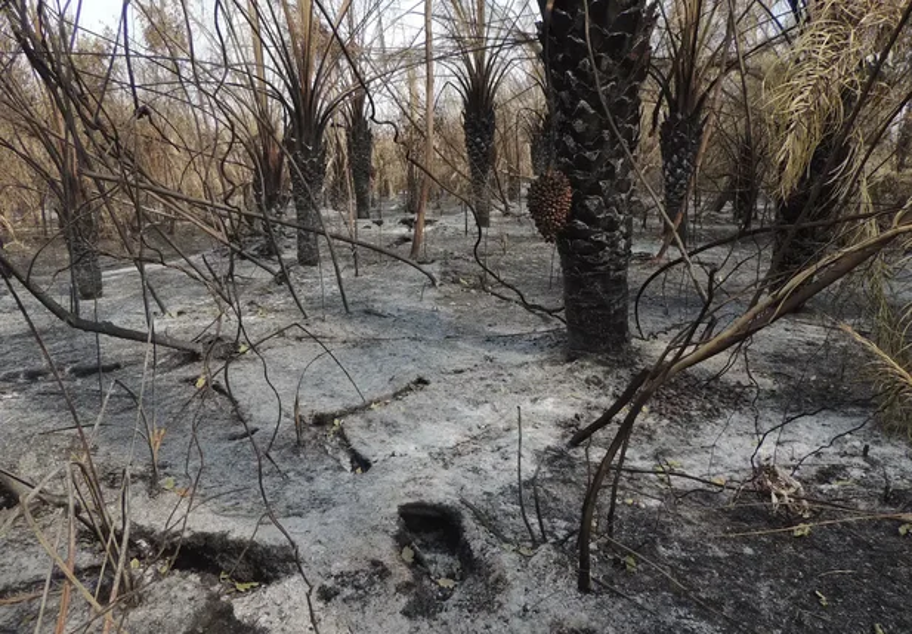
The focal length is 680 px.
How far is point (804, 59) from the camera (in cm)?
305.6
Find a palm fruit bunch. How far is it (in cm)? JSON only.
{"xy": [550, 203], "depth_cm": 317.5}
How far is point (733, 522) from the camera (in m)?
2.446
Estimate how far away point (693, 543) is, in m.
2.365
